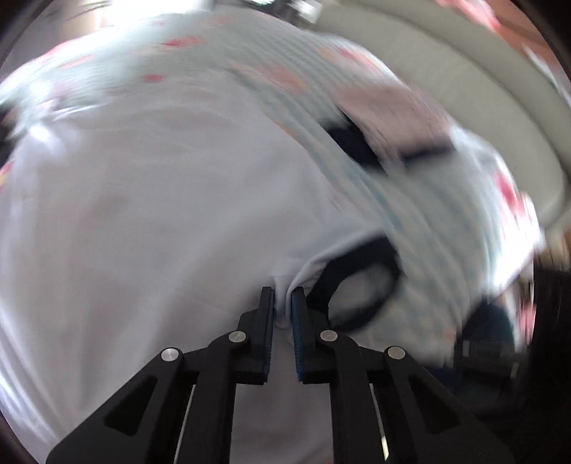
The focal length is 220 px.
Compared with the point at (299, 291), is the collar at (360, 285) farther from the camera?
yes

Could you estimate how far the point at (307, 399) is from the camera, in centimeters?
approximately 11.4 centimeters

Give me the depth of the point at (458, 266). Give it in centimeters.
approximately 20.9 centimeters

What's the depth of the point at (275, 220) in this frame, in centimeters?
approximately 16.8 centimeters

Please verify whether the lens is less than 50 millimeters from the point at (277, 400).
no

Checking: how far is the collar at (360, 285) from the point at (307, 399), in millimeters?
approximately 90 millimeters

